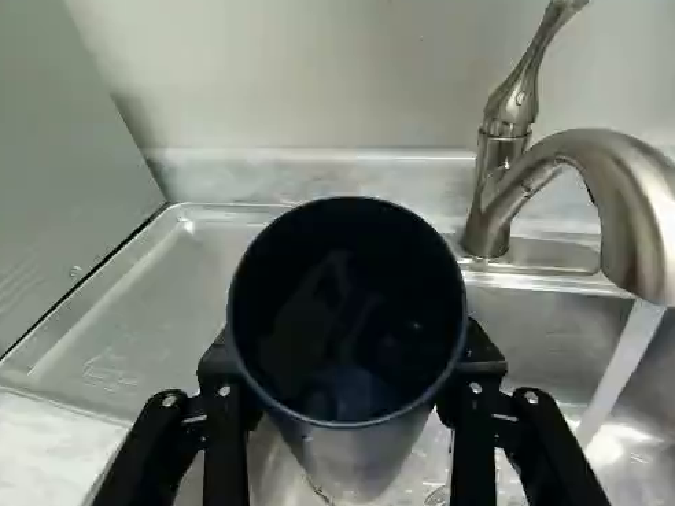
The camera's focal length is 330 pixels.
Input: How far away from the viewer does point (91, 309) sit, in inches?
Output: 16.7 inches
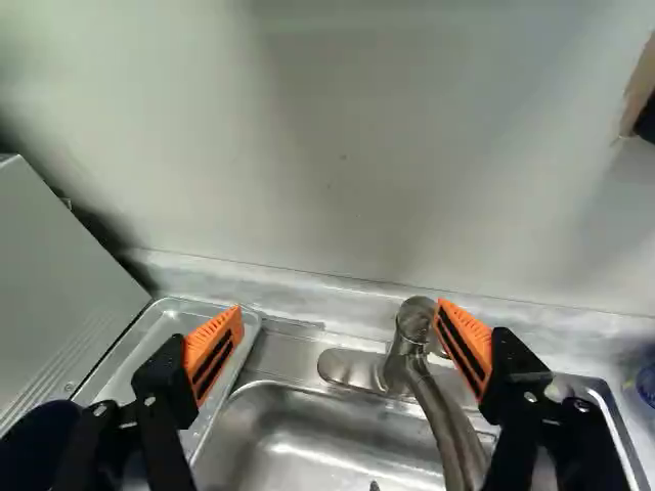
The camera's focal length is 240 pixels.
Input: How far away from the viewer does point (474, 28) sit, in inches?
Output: 6.9 inches
